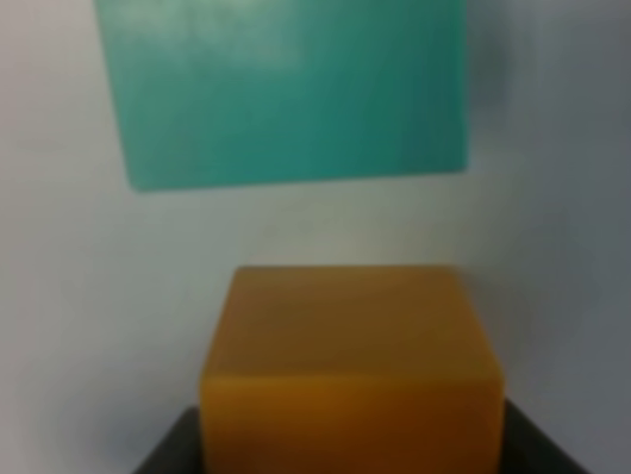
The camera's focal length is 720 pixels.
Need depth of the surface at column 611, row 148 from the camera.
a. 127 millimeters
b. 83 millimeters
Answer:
a
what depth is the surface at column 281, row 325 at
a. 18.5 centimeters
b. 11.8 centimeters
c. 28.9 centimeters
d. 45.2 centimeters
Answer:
b
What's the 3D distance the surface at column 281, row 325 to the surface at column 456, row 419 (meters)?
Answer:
0.031 meters
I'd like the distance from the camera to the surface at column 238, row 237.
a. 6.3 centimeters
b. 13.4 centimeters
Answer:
b
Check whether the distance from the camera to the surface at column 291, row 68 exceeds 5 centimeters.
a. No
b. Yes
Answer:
b
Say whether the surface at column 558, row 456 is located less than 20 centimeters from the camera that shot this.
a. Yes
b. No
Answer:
a
